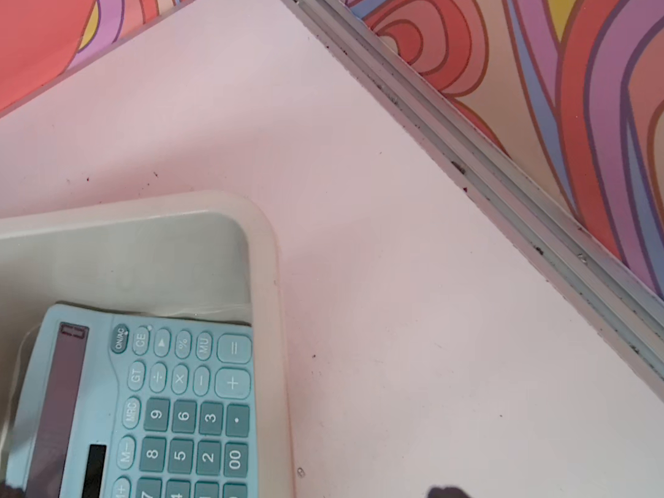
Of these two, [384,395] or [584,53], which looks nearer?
[384,395]

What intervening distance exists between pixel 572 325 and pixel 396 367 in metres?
0.115

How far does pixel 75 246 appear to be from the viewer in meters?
0.196

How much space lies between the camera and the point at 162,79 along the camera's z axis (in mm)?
421

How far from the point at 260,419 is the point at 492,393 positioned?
198mm

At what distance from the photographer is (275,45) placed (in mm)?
434

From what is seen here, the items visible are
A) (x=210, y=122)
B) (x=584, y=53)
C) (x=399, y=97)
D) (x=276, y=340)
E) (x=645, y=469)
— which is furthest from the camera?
(x=399, y=97)

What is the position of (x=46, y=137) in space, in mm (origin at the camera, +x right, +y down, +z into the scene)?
(-305, -113, 391)

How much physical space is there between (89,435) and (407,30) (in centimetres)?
44.3

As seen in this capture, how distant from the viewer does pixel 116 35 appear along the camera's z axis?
0.472 meters

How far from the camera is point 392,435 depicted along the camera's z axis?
0.918 feet

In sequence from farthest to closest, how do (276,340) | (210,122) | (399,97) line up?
(399,97) → (210,122) → (276,340)

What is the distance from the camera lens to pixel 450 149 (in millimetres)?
402

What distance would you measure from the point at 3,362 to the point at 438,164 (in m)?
0.361

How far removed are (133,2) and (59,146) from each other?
0.636 ft

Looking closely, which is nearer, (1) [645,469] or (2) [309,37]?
(1) [645,469]

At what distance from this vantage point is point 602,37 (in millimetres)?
306

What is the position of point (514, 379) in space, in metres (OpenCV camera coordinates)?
(0.113, 0.080, 0.298)

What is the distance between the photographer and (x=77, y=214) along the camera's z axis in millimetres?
186

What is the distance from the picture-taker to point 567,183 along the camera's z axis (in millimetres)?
385

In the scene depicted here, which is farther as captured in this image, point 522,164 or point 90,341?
point 522,164

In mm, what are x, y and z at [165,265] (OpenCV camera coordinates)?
(-97, 9, 225)

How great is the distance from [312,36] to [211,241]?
0.305 m
